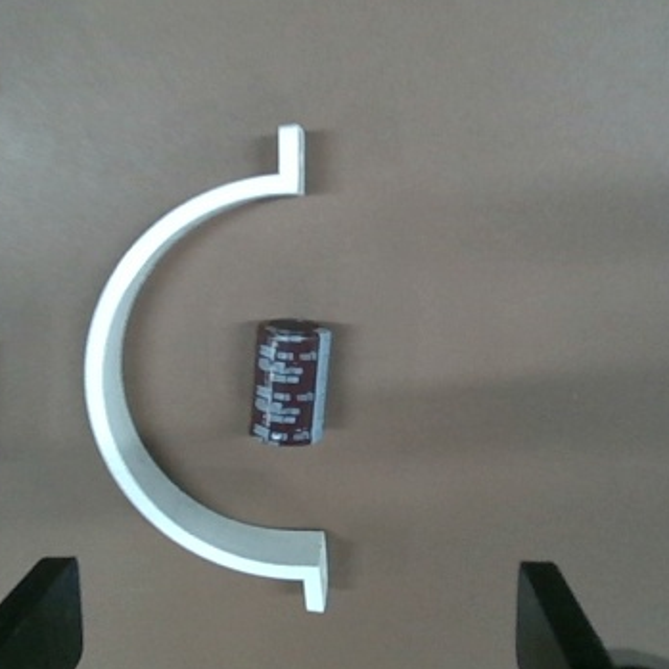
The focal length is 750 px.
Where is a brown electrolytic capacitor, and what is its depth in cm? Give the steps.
Pixel: (294, 346)
Edge pixels: (284, 445), (296, 321)
Apparent span = sqrt((296 - 284)^2 + (445 - 321)^2) = 125 px
True span: about 4.9 cm
Distance = focal length * true span / apparent span = 750 * 4.9 / 125 = 29.4 cm
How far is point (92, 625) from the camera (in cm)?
34.1
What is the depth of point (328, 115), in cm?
29.6
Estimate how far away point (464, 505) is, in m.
0.328
